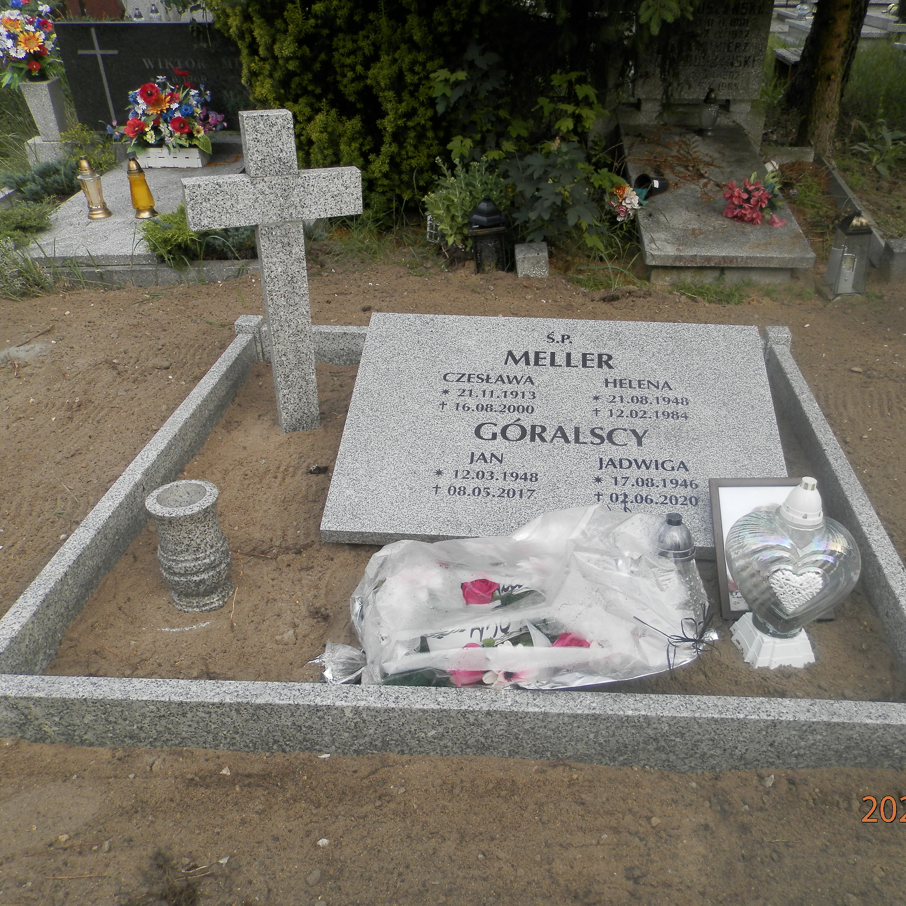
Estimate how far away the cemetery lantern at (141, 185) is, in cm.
431.4
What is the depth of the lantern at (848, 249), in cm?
379.5
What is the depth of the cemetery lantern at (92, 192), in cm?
432.1
